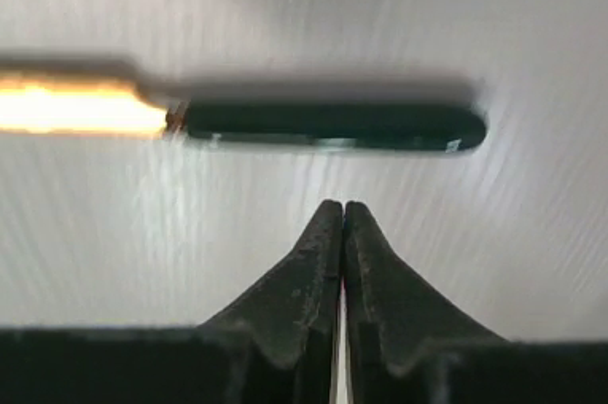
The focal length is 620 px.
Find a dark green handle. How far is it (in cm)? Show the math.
Pixel: (441, 128)
Opposite edges: (183, 120), (486, 128)
Apparent size = sqrt((486 - 183)^2 + (128 - 120)^2) = 303 px
Real size ≈ 8.5 cm
Depth = focal length * real size / apparent size = 620 * 8.5 / 303 = 17.4 cm
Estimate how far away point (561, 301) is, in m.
0.28
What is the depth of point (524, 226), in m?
0.23
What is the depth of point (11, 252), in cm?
18.9
